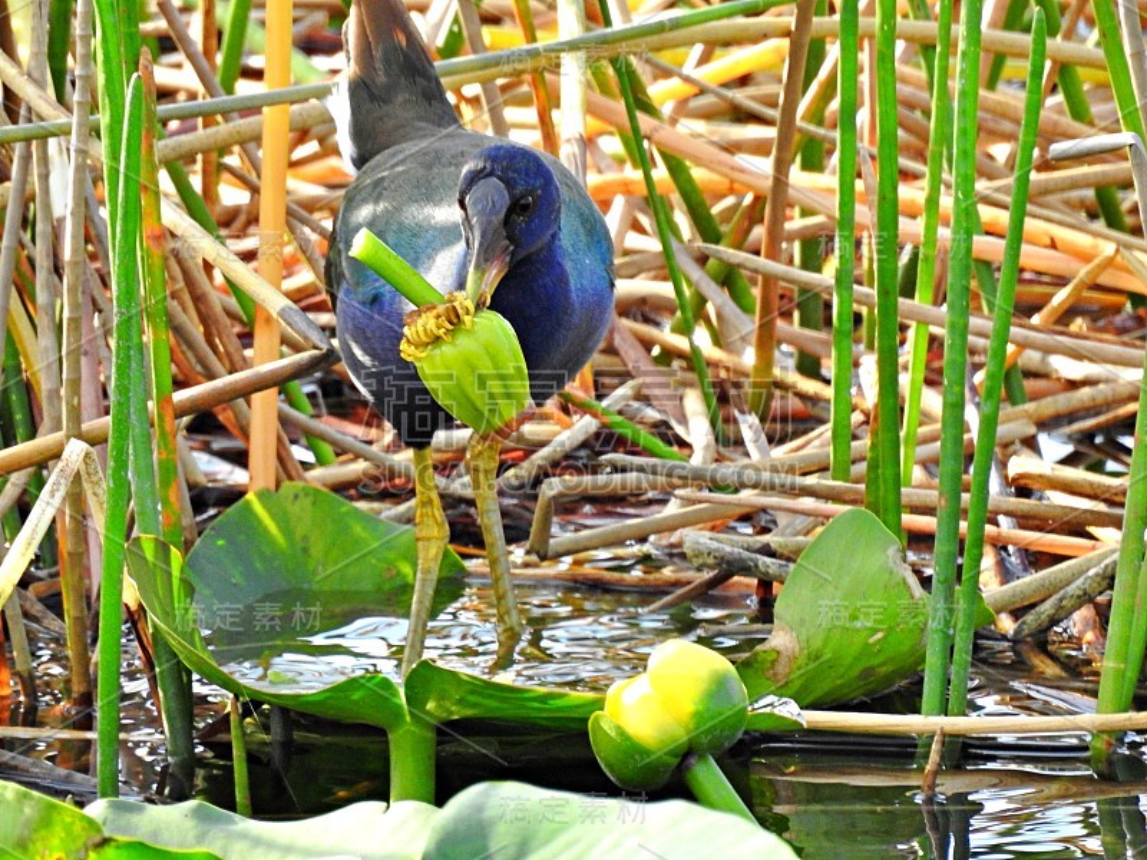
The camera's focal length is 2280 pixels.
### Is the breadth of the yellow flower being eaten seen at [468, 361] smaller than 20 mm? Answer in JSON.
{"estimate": false}

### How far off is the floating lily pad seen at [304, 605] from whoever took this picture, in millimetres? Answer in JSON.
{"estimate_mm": 944}

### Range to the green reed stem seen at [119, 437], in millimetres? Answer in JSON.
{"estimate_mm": 706}

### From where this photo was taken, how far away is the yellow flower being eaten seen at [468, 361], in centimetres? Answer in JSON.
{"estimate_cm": 71.5}

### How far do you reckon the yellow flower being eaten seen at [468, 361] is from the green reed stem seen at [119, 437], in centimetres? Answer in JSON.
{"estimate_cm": 11.0}

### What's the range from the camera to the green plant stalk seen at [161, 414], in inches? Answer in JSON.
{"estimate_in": 31.2}

